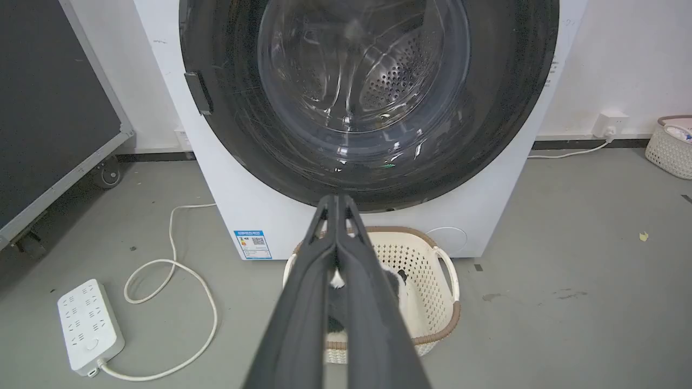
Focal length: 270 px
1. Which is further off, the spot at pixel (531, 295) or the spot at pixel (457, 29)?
The spot at pixel (531, 295).
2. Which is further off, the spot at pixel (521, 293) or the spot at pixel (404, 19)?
The spot at pixel (521, 293).
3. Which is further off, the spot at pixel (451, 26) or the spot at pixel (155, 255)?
The spot at pixel (155, 255).
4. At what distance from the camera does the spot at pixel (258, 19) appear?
13.9 inches.
